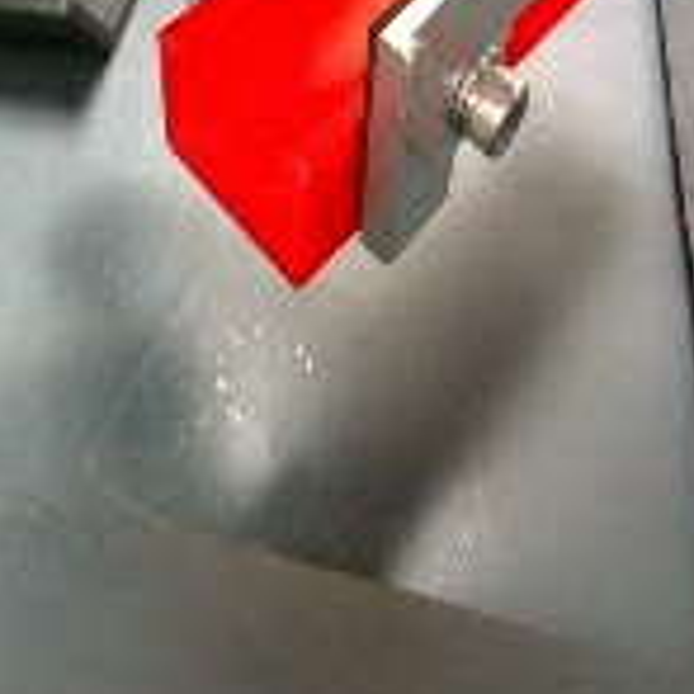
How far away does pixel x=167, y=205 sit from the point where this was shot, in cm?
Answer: about 24.1 centimeters
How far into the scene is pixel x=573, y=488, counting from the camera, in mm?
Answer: about 200 millimeters
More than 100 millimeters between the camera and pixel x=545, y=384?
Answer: yes
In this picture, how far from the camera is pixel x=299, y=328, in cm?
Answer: about 22.1 centimeters
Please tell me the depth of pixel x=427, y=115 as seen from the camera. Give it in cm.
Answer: about 11.7 centimeters
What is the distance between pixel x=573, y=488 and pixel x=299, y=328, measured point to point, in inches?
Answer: about 3.2 inches
